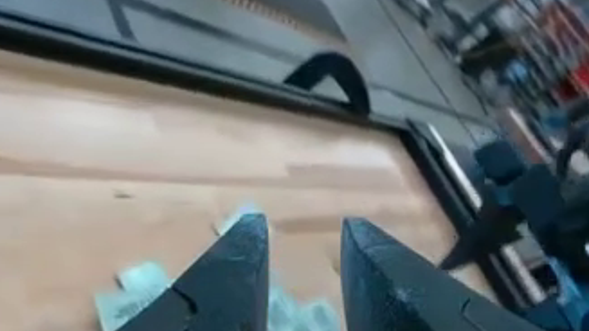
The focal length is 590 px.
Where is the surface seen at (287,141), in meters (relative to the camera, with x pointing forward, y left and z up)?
(0.578, 0.008, 0.024)

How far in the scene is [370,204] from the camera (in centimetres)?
63.6

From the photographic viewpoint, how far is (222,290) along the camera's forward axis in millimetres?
78

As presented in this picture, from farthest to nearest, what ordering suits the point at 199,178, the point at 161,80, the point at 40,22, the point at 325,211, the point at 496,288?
the point at 496,288, the point at 325,211, the point at 161,80, the point at 199,178, the point at 40,22

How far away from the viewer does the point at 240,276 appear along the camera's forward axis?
0.083 meters

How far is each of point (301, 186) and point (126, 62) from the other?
198 mm

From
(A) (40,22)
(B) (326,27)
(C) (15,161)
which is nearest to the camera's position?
(C) (15,161)

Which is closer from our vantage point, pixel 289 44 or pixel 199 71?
pixel 199 71

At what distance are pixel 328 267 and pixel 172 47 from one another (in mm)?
1963

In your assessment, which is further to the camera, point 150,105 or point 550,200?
point 150,105

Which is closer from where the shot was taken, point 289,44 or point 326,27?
point 289,44

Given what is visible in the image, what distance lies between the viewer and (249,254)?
0.091 meters

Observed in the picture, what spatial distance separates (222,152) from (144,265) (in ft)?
0.515

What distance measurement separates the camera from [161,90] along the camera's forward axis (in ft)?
1.532

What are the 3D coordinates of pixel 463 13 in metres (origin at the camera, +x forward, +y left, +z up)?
(4.651, -1.329, 1.203)

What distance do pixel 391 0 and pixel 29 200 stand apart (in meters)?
4.863

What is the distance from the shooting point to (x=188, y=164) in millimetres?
437

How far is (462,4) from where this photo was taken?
15.239ft

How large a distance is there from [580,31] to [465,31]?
31.86 inches

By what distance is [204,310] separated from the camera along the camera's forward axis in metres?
0.072

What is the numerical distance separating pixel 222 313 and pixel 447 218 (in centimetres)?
74.5

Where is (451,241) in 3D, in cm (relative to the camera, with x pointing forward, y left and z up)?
(74.5, -19.4, -9.5)

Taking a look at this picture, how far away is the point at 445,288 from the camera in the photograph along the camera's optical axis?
0.080 m
